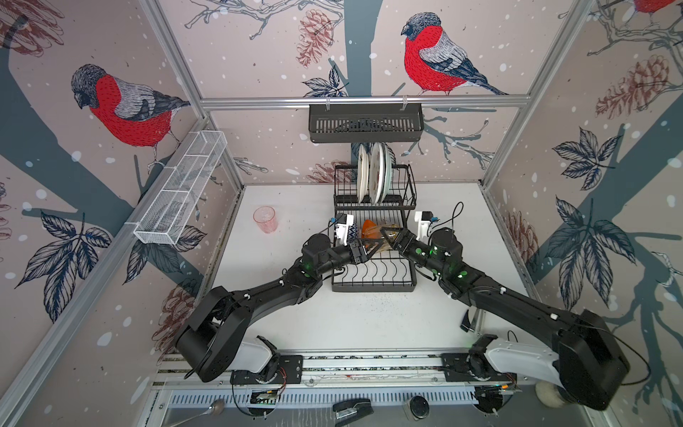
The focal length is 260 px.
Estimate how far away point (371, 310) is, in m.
0.859
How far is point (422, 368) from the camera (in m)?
0.760
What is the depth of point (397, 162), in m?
1.199
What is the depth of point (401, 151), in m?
1.156
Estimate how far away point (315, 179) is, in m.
1.261
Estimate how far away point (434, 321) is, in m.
0.833
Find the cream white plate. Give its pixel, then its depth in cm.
(363, 162), 76.2 cm
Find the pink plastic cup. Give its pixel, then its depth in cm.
(266, 216), 103.1 cm
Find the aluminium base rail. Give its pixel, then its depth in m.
(398, 375), 0.738 m
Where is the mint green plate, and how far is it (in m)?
(383, 158), 0.767 m
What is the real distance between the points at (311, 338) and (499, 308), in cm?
56.8
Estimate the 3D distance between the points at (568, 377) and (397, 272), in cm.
52.9
